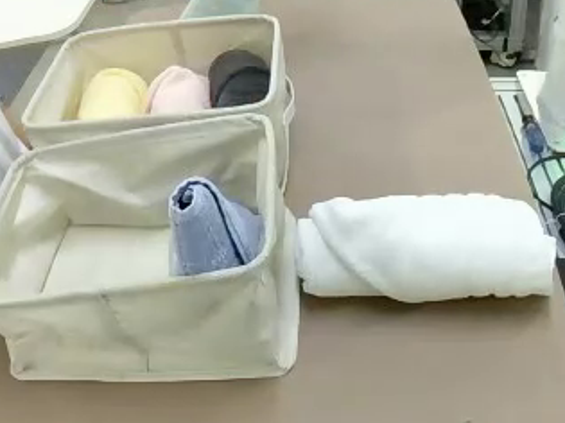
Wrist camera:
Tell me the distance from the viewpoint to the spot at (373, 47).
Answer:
0.978 m
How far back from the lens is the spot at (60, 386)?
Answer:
0.573 m
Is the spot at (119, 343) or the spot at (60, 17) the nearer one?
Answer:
the spot at (119, 343)
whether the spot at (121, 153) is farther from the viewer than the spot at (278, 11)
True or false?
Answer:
false
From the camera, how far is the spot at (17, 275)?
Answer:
0.637 m
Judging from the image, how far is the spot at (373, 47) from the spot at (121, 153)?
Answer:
0.485 m
